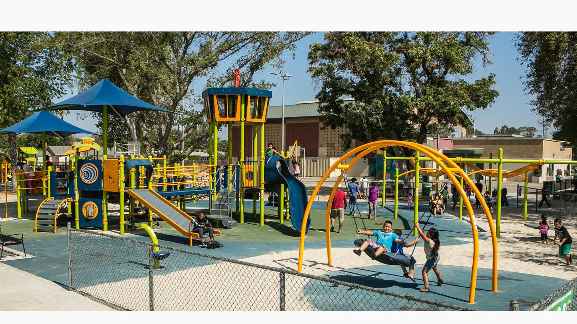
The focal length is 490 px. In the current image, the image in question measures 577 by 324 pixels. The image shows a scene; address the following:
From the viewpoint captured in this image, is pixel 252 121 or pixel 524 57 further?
pixel 524 57

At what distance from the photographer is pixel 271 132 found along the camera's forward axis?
192 ft

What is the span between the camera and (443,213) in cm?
2083

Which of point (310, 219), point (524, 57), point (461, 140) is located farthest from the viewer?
point (461, 140)

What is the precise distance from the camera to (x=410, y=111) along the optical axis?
26.5m

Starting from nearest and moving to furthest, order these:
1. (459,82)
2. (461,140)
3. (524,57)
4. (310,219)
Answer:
(310,219) → (524,57) → (459,82) → (461,140)

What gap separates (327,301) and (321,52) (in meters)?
22.4

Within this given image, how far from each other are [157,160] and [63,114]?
15455 mm

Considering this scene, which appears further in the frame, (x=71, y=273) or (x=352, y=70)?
(x=352, y=70)

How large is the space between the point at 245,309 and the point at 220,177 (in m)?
10.1

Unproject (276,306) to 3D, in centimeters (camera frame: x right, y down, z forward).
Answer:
(-19, 229, 766)

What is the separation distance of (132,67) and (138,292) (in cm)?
2067

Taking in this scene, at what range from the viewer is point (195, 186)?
1775cm

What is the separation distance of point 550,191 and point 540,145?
25180 mm

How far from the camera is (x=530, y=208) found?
79.3ft

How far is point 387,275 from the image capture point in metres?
10.0

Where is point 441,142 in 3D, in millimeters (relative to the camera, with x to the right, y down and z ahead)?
(16189, -2067, 51683)

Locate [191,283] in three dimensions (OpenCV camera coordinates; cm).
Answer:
(-181, 227, 911)

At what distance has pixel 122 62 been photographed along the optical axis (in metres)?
28.0

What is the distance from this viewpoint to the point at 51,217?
15.5 m

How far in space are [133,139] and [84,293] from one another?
20812 millimetres

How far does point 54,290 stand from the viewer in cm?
846

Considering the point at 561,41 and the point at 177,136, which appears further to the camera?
the point at 177,136
